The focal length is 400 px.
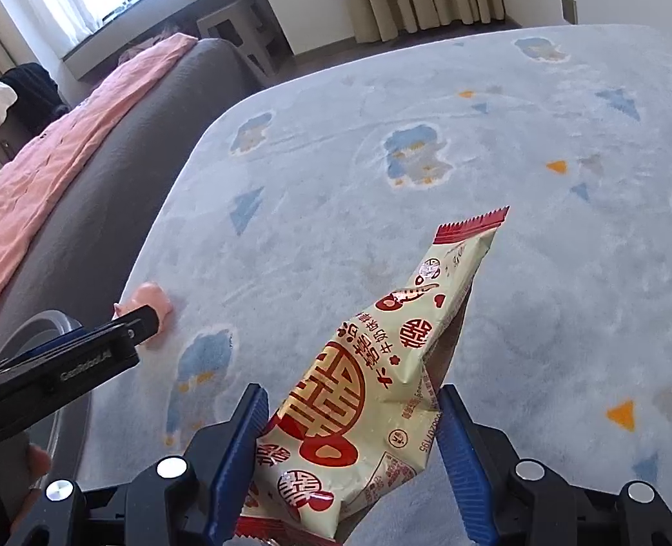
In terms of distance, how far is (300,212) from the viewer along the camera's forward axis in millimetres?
295

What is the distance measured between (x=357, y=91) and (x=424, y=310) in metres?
0.35

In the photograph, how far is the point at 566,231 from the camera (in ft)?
0.66

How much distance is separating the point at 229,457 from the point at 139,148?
71.2 cm

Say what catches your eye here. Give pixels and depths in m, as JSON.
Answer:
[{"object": "cream-and-red snack wrapper", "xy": [384, 378], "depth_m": 0.113}]

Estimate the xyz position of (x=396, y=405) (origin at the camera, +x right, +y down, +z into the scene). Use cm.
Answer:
(1.8, 3.9, 11.2)

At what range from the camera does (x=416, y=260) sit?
0.23 metres

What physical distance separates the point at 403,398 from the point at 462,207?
163mm

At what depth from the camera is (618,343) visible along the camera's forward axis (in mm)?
152

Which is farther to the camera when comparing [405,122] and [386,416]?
[405,122]

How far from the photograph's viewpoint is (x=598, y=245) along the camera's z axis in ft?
0.61

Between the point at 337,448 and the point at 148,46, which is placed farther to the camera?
the point at 148,46

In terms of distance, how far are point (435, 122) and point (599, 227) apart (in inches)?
6.66

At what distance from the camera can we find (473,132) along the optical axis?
11.29 inches

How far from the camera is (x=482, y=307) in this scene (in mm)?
193

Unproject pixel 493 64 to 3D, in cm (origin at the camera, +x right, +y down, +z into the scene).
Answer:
(16.2, -22.2, 35.1)

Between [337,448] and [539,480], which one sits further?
[337,448]

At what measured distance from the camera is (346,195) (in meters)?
0.29
